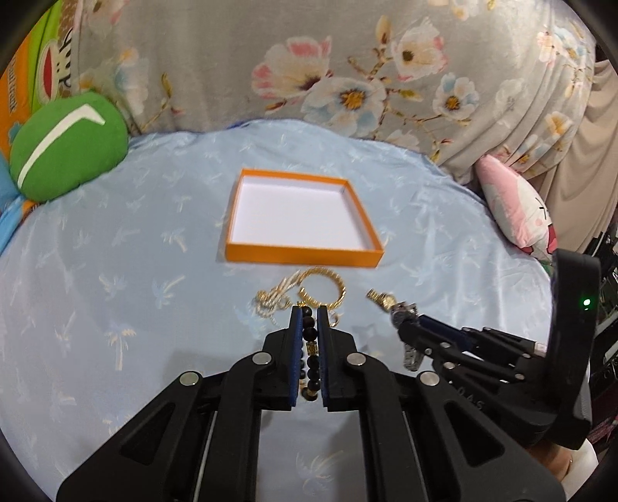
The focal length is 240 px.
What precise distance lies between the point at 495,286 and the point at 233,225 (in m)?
0.48

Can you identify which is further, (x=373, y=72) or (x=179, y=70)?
(x=373, y=72)

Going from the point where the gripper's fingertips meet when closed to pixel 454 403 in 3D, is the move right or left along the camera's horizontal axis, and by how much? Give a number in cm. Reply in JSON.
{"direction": "right", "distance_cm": 4.0}

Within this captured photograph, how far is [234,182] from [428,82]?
1.867 feet

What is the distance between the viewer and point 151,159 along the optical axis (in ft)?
1.34

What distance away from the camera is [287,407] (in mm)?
62

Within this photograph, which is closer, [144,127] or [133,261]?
[133,261]

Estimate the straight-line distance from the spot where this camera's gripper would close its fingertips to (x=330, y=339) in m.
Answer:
0.04

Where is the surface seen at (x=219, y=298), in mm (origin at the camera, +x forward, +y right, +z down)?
(248, -100, 53)

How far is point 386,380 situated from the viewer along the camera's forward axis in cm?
6.1

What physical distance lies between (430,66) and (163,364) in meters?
0.79

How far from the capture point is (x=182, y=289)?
243 mm

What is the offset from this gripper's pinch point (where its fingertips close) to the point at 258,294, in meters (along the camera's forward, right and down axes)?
(0.120, -0.054, 0.013)

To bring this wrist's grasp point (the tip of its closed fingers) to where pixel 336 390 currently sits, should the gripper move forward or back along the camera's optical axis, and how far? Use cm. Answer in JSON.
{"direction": "back", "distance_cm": 6.8}

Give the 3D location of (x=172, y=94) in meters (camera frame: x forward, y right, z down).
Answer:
(0.417, -0.335, -0.386)

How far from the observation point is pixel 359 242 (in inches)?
14.52

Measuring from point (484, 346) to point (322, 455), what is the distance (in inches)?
6.51

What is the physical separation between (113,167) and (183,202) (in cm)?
28.1

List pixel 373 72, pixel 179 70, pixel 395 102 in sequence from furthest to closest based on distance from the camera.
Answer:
pixel 395 102 → pixel 373 72 → pixel 179 70

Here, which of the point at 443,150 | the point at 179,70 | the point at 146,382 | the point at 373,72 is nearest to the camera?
the point at 146,382

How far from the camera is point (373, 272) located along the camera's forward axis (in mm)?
326

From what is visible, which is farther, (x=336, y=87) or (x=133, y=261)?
(x=336, y=87)

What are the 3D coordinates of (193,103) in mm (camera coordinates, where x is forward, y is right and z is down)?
(458, -290, -369)

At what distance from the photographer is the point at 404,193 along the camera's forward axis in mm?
517

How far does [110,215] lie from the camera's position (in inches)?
11.53

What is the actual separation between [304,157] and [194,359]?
18.15 inches

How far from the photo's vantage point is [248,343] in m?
0.22
